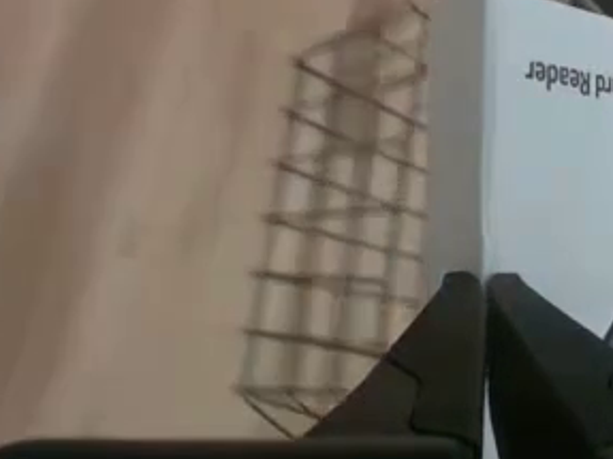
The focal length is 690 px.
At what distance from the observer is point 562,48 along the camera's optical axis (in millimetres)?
113

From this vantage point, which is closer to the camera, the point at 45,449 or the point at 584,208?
the point at 45,449

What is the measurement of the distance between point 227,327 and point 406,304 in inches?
4.74

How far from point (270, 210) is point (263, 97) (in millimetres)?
52

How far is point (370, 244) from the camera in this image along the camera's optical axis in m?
0.37

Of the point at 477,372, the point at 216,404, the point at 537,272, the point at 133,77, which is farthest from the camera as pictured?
the point at 216,404

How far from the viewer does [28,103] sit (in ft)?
0.83

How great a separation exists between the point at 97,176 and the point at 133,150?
17 mm

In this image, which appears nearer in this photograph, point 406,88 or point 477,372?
point 477,372

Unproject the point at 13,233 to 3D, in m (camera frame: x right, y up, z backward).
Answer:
(-0.097, -0.001, -0.251)

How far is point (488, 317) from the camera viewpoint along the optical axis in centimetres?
8.9

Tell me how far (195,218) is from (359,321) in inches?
4.42

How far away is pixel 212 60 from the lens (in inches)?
11.89

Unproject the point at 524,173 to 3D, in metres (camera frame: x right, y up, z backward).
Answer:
(0.035, 0.009, -0.109)

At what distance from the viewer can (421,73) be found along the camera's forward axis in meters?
0.40

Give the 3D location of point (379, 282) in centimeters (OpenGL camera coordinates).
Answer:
(4.0, -2.8, -37.6)

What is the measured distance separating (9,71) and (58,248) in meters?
0.06

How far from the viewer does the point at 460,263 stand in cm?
10.7

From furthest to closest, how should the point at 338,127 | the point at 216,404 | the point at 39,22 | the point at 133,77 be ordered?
the point at 338,127 → the point at 216,404 → the point at 133,77 → the point at 39,22

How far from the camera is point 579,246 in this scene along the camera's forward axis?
114mm

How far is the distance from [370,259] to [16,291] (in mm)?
177

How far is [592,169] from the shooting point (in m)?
0.12

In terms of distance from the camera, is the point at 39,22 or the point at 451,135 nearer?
the point at 451,135
